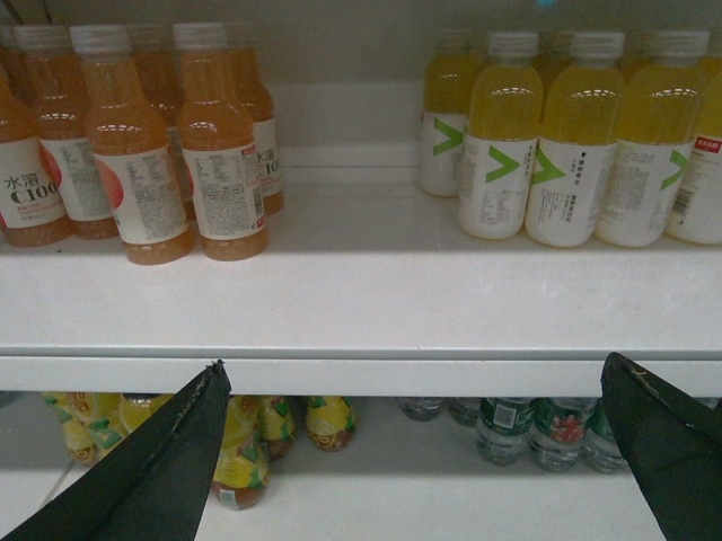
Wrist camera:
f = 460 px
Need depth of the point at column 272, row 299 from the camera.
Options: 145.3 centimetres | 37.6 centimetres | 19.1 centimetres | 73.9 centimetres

37.6 centimetres

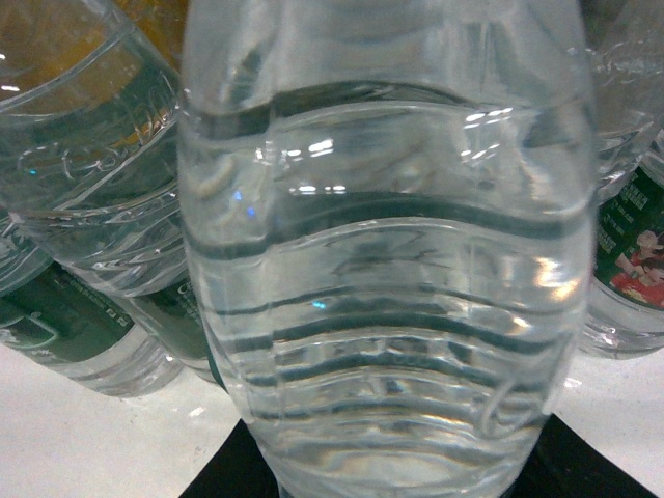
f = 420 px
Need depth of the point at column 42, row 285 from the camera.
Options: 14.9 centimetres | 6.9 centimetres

14.9 centimetres

